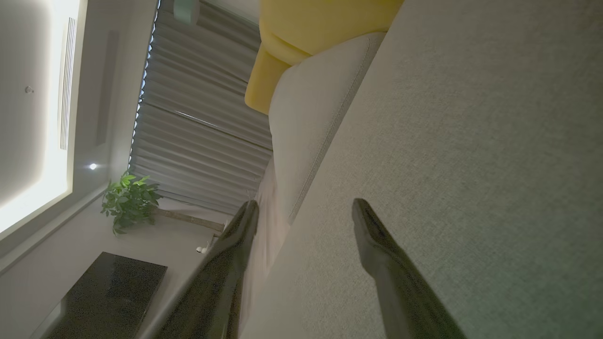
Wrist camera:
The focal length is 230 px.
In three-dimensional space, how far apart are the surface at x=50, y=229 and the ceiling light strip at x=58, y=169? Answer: About 0.71 metres
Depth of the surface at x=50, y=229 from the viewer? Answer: About 2.49 metres
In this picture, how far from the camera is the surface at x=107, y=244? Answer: About 2.70 metres
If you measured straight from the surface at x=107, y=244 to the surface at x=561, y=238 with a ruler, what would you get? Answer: About 3.62 metres
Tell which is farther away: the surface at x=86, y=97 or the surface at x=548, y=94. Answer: The surface at x=86, y=97
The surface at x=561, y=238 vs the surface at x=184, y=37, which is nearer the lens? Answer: The surface at x=561, y=238
